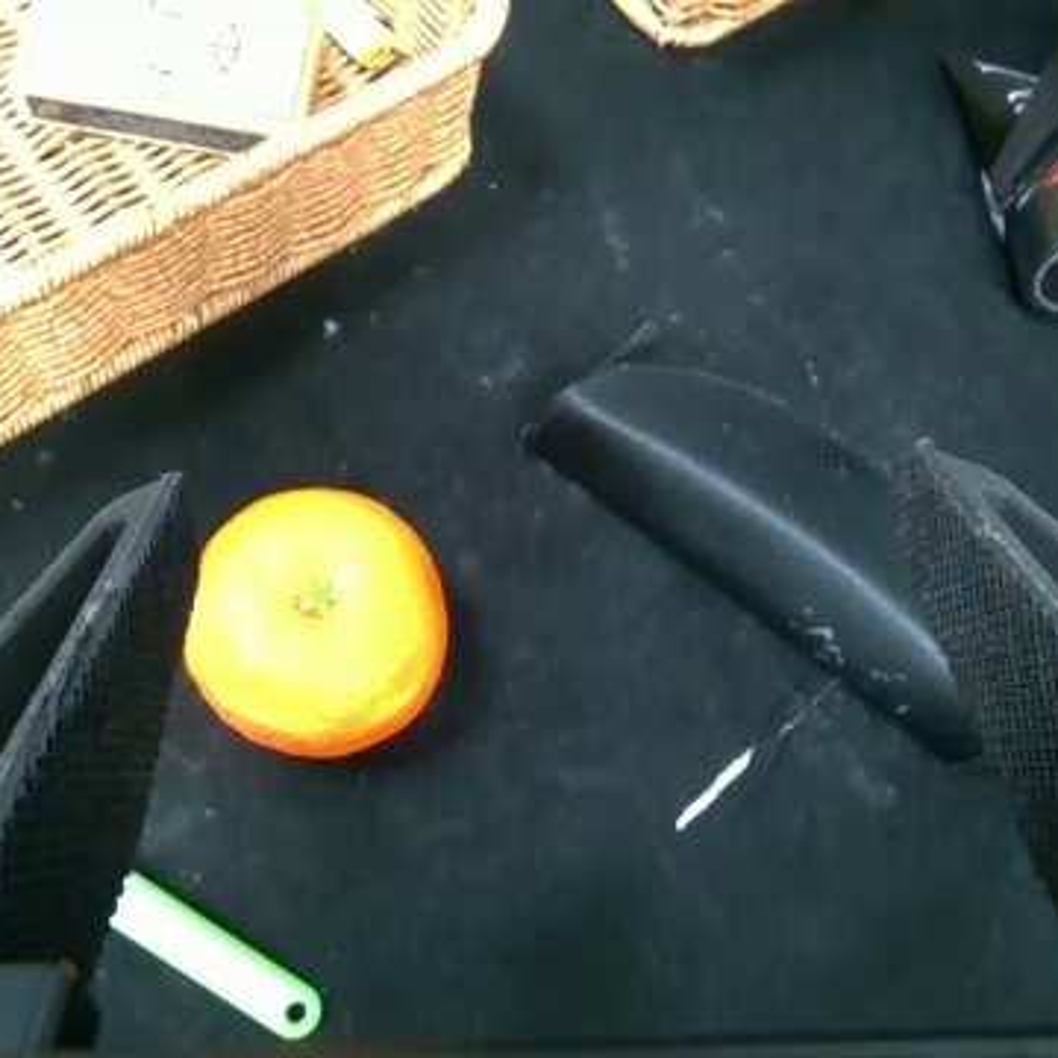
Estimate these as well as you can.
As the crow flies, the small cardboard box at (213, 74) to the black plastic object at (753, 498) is 23.1cm.
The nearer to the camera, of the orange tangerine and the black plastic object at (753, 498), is the orange tangerine.
